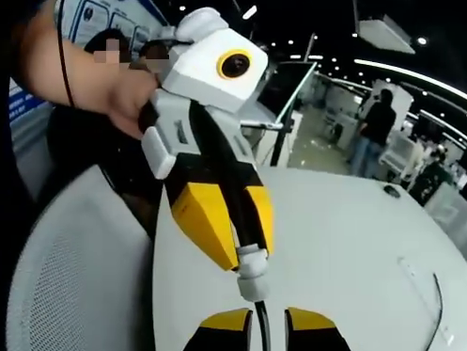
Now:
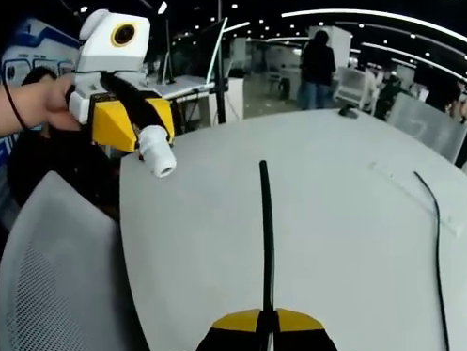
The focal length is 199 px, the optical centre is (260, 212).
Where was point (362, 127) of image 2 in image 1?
[401, 212]
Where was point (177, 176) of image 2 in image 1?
hidden
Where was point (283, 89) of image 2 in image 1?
[334, 134]
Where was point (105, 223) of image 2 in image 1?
[139, 236]
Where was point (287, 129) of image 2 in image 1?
[336, 195]
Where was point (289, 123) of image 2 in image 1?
[338, 188]
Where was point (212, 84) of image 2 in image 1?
[281, 125]
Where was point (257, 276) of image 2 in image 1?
[275, 347]
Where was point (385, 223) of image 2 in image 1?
[392, 323]
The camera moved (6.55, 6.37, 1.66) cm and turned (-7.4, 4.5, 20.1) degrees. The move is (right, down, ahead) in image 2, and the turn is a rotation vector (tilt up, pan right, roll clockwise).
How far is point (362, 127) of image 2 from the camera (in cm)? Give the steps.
Match in image 1: (401, 212)
Lens distortion: too large to triangulate
Depth by eye ≈ 71.9 cm
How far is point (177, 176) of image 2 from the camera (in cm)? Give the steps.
Match in image 1: hidden, so can't triangulate
Depth by eye ≈ 41.0 cm
